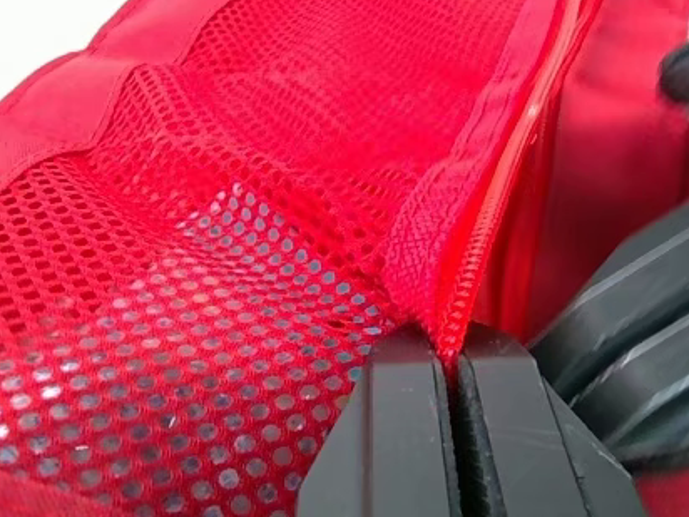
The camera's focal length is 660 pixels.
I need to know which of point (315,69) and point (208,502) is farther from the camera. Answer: Point (315,69).
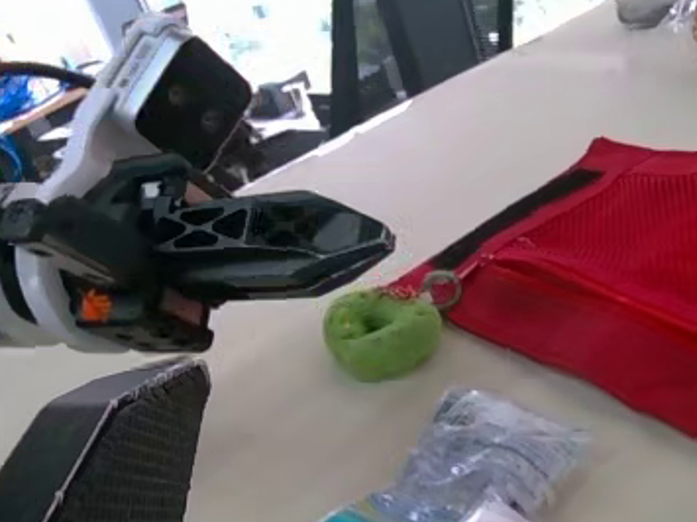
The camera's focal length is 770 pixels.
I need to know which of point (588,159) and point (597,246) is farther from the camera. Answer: Point (588,159).
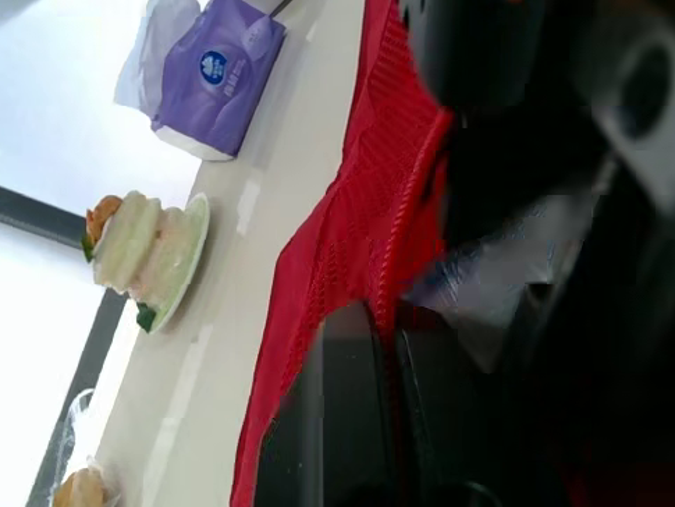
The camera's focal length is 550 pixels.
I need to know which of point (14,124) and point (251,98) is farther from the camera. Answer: Point (14,124).
